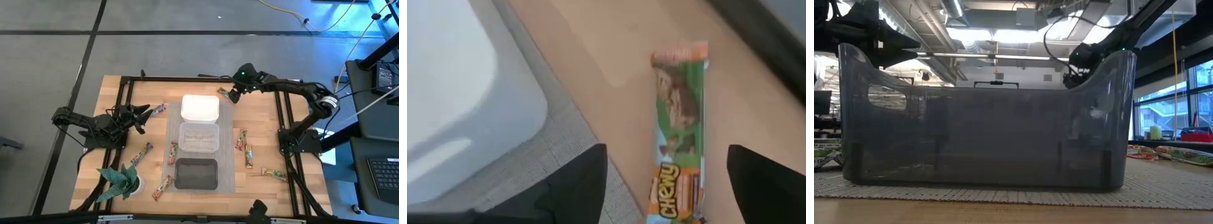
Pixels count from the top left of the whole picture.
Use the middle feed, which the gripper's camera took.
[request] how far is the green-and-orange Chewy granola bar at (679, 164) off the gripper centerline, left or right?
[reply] 1.5 cm right
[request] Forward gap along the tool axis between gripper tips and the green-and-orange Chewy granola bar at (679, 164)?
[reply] approximately 6.5 cm
